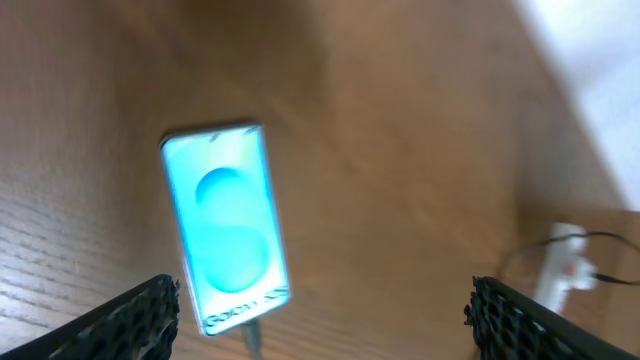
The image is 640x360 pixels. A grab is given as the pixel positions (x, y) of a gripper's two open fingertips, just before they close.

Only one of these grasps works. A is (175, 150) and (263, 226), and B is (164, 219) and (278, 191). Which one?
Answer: B

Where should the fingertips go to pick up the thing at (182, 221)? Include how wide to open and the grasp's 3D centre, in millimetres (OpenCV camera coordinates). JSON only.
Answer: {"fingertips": [[165, 226], [280, 213]], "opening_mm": 85, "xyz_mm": [-69, 28, 239]}

